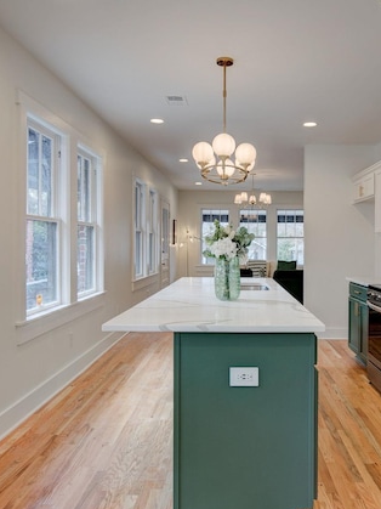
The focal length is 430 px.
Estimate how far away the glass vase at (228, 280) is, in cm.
271.3
